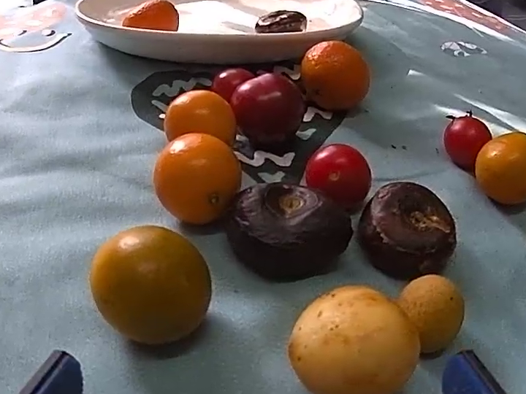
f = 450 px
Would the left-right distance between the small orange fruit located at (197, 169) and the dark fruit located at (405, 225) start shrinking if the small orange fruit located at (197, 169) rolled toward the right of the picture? yes
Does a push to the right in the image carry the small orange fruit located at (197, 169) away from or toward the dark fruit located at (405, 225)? toward
